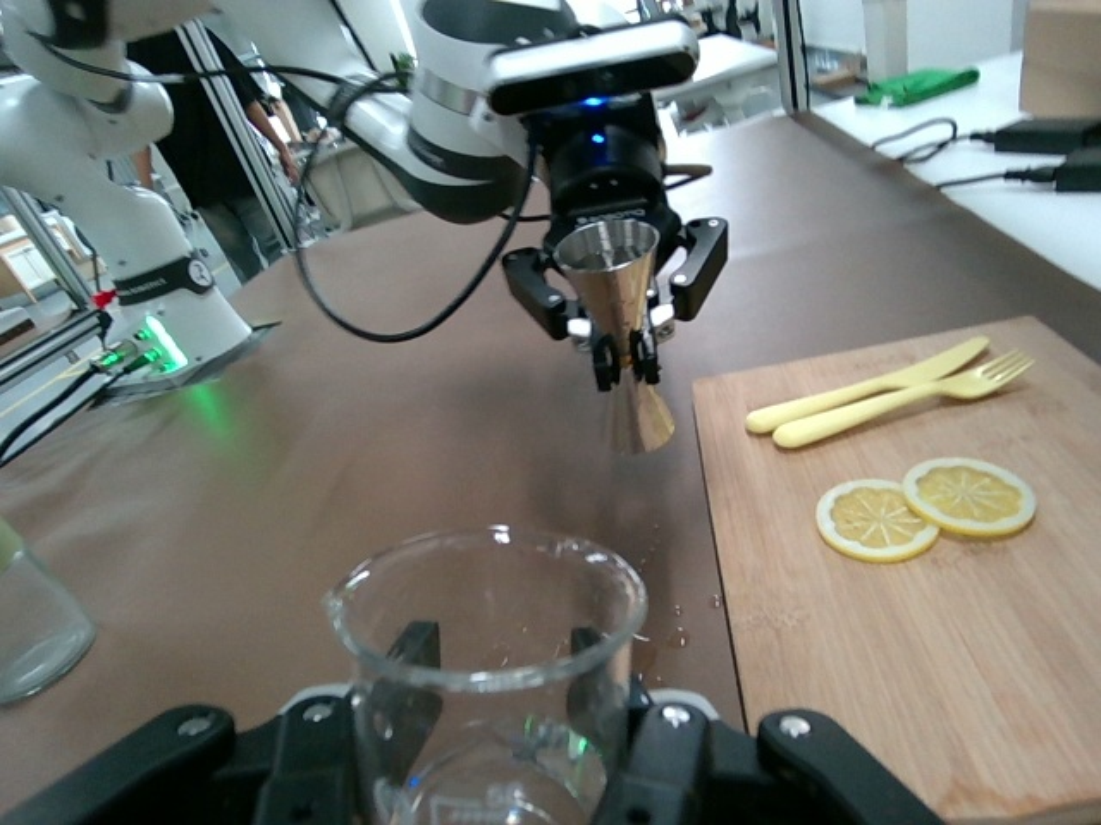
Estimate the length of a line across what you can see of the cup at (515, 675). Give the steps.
True span: about 4.6 cm
Endpoints: (355, 675), (628, 675)
Span in pixels = 628 - 355 = 273 px
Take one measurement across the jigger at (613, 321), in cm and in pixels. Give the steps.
True span: about 12.1 cm
Endpoints: (605, 221), (624, 452)
Span in pixels = sqrt((624 - 605)^2 + (452 - 221)^2) = 232 px
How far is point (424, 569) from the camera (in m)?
0.14
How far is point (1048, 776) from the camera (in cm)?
22.3
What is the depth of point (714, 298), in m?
0.66
